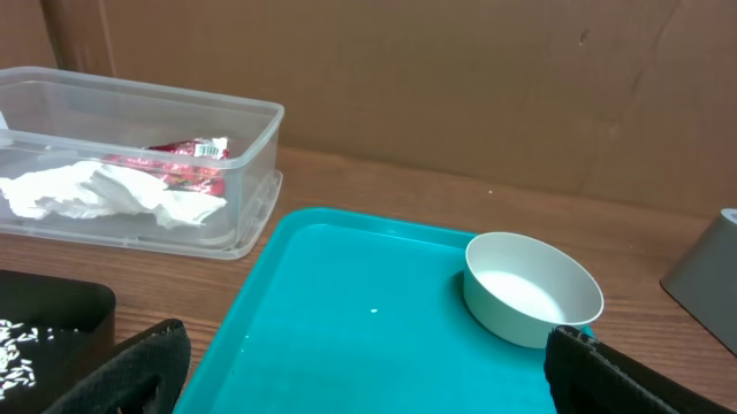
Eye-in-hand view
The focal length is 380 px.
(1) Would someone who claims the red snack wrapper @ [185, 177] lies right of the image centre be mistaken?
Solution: yes
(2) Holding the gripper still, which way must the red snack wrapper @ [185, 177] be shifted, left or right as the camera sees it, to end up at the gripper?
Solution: right
